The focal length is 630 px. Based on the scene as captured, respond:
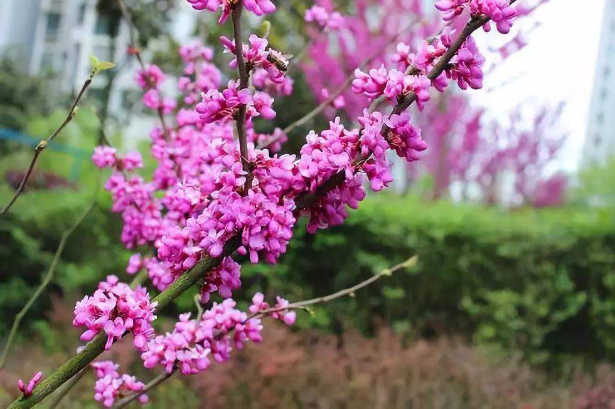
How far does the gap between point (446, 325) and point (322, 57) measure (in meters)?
4.45

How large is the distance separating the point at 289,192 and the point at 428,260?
4295mm

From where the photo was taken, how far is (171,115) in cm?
406

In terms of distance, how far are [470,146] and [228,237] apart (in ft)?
37.2

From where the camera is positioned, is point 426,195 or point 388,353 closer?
point 388,353

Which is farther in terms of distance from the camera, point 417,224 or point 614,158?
point 614,158

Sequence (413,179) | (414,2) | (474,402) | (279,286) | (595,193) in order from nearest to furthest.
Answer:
(474,402), (279,286), (414,2), (413,179), (595,193)

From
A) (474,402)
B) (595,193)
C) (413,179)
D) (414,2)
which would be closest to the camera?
(474,402)

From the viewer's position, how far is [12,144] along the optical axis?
37.1ft

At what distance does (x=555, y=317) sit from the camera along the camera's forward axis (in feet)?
17.3

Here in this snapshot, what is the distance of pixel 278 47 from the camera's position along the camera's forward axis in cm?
569

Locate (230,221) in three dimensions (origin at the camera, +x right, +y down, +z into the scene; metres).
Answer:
(-0.13, 0.03, 1.05)

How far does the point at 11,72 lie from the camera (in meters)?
14.1

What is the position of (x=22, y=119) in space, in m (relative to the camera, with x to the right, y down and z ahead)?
(-6.32, -1.88, 13.95)

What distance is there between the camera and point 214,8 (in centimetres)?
102

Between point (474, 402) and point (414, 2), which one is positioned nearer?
point (474, 402)

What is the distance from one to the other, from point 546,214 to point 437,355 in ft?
8.43

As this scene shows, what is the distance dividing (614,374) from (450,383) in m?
1.67

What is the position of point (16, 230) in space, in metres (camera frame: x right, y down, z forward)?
(-2.46, 0.22, 5.32)

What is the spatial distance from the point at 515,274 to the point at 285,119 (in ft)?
8.10

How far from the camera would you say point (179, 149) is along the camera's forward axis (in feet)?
6.67

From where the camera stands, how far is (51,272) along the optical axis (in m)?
1.87

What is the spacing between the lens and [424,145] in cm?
107
